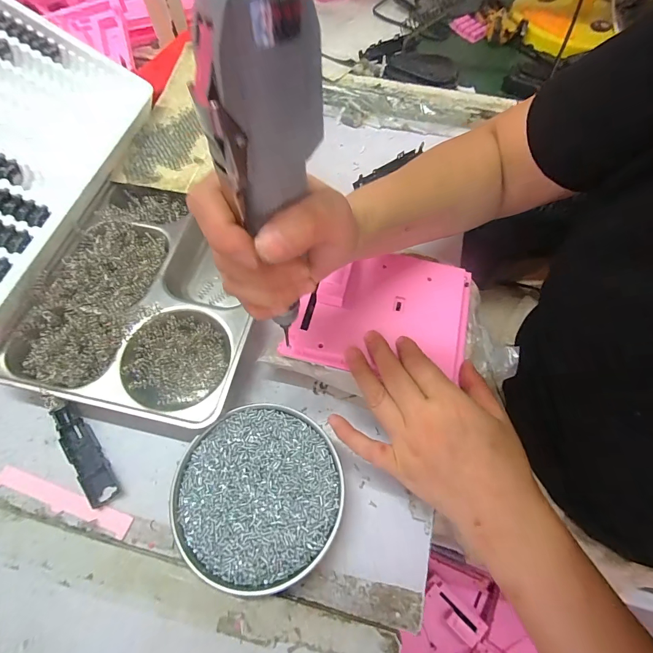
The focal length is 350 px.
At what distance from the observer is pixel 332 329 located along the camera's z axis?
0.315 meters

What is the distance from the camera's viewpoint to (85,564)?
273mm

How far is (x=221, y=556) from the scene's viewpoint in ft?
0.876

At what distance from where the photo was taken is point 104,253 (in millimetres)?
367

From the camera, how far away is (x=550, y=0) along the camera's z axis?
2.122 feet

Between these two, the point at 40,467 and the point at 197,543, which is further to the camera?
the point at 40,467

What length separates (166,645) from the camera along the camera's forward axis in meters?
0.254

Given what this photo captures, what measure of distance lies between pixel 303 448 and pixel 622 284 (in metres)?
0.372

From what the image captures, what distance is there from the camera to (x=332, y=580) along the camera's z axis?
28.1 cm

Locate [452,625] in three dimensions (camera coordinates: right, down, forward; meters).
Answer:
(0.229, 0.547, 0.646)

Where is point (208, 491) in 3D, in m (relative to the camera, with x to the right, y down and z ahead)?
(-0.095, 0.134, 0.286)

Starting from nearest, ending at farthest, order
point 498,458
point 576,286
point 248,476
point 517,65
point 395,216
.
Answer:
point 498,458
point 395,216
point 248,476
point 576,286
point 517,65

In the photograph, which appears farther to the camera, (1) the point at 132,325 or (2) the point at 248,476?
(1) the point at 132,325

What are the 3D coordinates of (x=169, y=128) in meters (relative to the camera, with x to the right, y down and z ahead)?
(-0.199, -0.251, 0.448)

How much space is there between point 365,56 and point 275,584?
0.706 metres

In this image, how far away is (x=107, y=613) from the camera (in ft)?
0.857

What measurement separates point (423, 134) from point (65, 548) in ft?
2.017

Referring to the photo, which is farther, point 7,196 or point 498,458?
point 7,196

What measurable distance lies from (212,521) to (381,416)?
0.511 ft

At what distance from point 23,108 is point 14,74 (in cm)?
4.8

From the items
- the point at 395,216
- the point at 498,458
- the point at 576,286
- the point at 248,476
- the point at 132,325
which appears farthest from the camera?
the point at 576,286

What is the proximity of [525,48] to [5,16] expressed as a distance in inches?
28.92

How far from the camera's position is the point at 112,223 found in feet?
1.254
